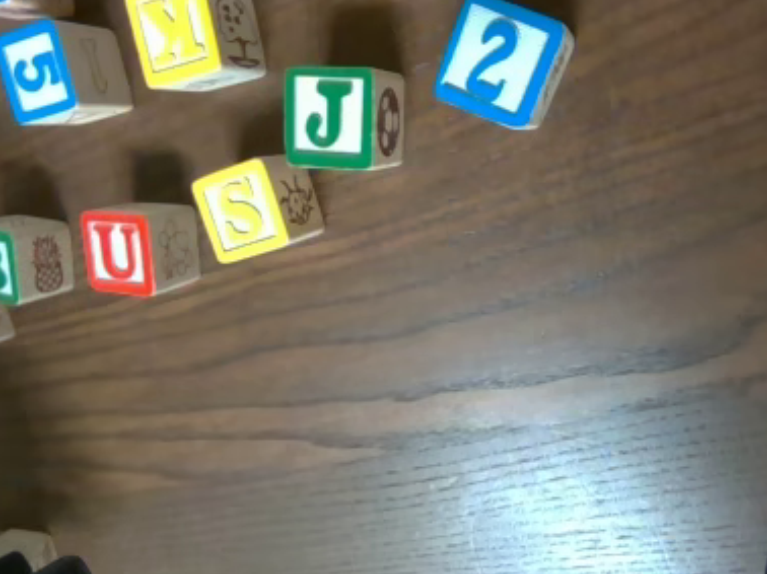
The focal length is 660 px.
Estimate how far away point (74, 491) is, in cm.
33.6
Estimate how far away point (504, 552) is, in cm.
26.7
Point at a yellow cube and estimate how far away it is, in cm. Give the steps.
Pixel: (197, 35)
Edges: (134, 39), (260, 39)
Size in pixels = 260 - 134 = 126 px
True size: about 4.1 cm
Depth = focal length * true size / size in pixels = 660 * 4.1 / 126 = 21.5 cm
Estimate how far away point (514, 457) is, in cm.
25.3
